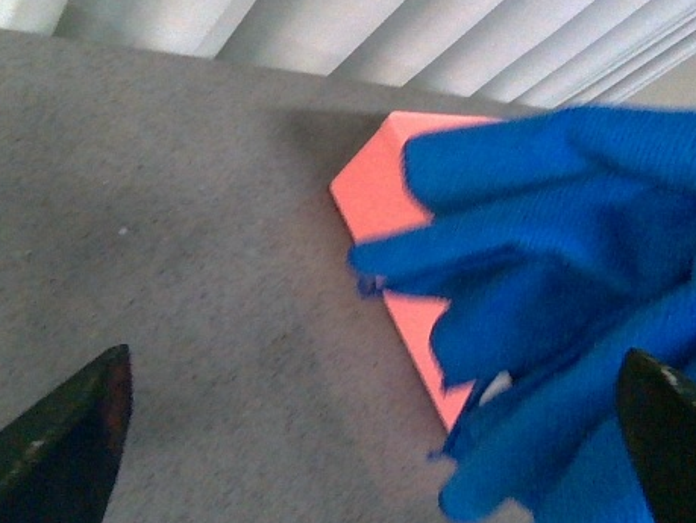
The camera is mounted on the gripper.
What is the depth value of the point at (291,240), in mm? 511 mm
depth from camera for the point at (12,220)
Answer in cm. 35.9 cm
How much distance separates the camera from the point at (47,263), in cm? 36.0 cm
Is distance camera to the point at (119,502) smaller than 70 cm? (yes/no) yes
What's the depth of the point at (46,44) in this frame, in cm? 44.1 cm
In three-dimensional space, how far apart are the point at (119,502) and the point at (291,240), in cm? 25.1 cm
